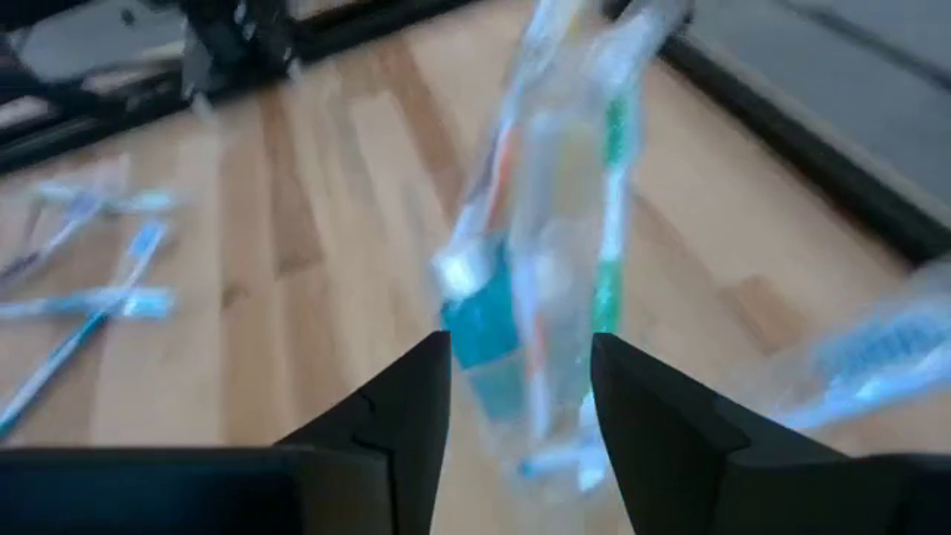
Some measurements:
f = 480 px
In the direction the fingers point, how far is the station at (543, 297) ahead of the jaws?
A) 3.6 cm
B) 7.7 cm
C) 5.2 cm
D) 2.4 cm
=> B
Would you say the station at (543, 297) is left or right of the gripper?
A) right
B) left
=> A
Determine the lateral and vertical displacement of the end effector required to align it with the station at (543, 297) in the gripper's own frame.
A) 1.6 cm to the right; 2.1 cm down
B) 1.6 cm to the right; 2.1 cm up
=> A
